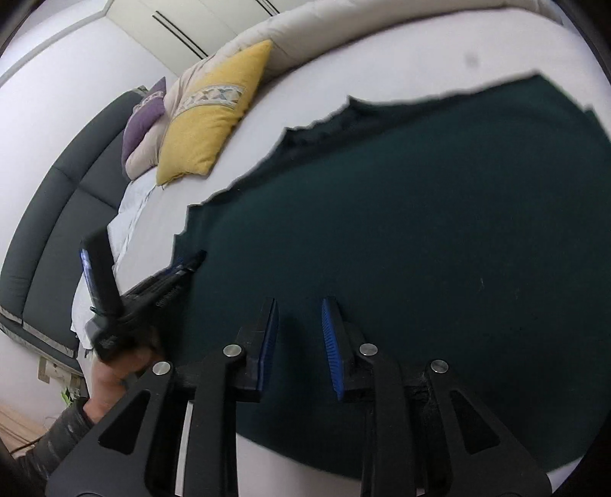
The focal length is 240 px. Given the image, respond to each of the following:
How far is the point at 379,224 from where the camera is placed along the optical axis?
0.476 feet

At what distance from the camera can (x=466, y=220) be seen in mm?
111

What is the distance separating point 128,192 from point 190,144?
90.5 cm

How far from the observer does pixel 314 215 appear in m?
0.182

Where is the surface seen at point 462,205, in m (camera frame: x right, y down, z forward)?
(0.094, -0.028, 0.116)

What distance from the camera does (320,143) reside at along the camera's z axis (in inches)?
8.70

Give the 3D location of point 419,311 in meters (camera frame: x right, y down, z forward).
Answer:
(0.060, 0.029, 0.110)

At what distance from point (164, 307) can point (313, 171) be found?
20.8 centimetres

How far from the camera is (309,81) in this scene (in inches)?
15.65

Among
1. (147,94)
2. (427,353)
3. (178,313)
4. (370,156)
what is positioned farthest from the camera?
(147,94)

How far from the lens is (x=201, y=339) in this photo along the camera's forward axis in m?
0.196

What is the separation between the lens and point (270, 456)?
11.6 centimetres

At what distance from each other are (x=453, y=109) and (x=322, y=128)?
138 millimetres

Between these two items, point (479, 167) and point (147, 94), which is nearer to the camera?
point (479, 167)

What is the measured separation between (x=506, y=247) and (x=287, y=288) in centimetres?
14.1

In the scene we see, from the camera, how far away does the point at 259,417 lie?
128 mm

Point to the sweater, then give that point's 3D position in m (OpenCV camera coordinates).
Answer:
[401, 229], at (0.060, -0.015, 0.135)

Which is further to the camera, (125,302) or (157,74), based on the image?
(157,74)
